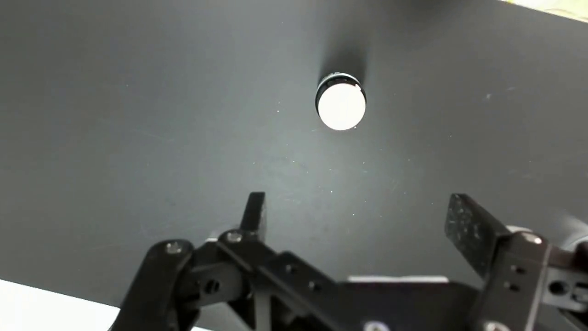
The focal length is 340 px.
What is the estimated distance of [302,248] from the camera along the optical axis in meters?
0.606

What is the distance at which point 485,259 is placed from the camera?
0.129m

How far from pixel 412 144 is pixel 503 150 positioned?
0.136m

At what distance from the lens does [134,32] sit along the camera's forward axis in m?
0.490

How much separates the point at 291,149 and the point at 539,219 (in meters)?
0.421

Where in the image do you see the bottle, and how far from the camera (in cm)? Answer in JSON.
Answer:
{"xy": [341, 105], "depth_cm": 39.4}

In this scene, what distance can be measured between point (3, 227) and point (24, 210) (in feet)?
0.221

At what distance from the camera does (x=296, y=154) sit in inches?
21.32

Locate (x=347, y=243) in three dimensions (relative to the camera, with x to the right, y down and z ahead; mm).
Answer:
(90, 136, 595)

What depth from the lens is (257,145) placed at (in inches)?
21.31

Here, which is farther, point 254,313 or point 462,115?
point 462,115

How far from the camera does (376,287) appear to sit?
0.309 ft

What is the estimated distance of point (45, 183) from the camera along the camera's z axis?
1.960ft

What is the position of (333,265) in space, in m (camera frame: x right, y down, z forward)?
(0.069, 0.180, 0.615)

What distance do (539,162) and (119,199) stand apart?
0.694 m

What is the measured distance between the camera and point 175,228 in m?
0.612

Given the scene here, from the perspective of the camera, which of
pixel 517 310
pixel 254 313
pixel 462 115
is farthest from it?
pixel 462 115

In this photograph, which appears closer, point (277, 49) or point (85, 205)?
point (277, 49)
